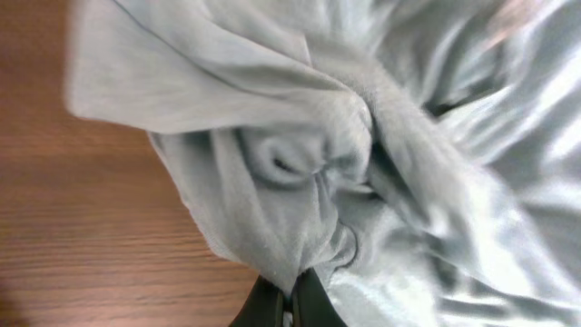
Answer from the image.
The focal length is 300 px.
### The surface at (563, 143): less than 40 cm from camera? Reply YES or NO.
YES.

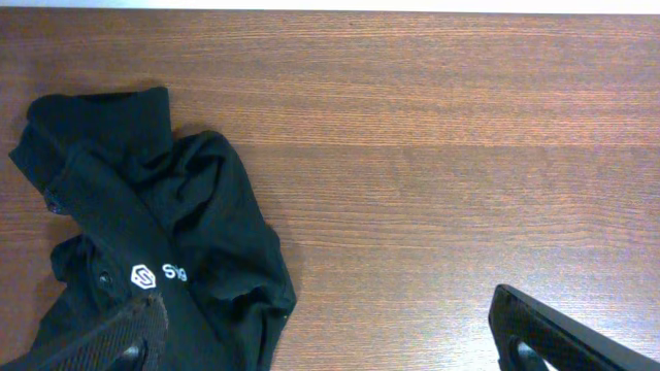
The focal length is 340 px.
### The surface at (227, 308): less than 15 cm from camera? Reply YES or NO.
NO.

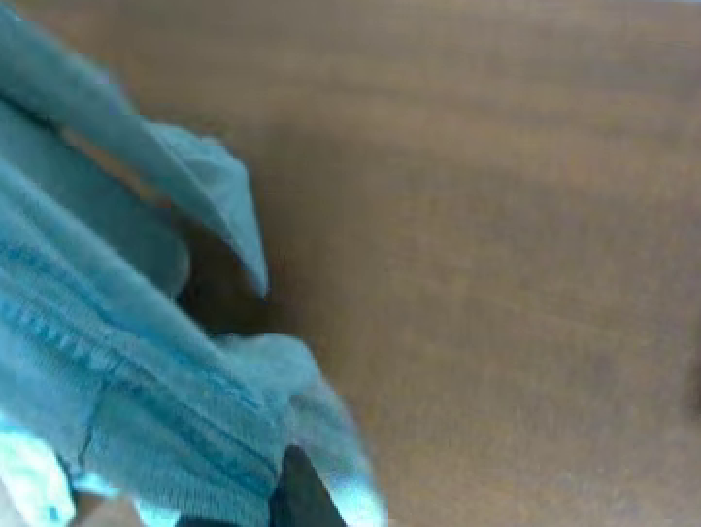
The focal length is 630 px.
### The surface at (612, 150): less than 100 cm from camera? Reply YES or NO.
YES.

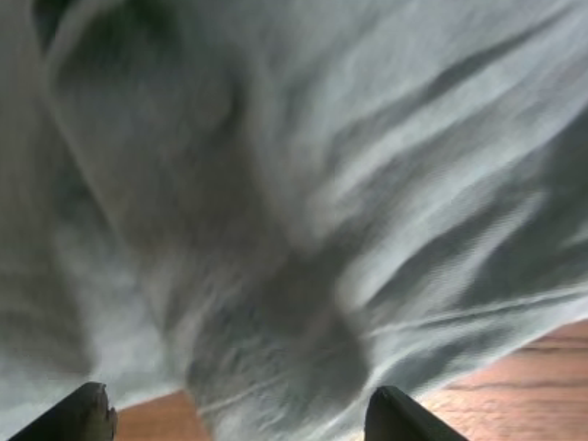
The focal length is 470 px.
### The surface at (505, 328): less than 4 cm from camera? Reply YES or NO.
NO.

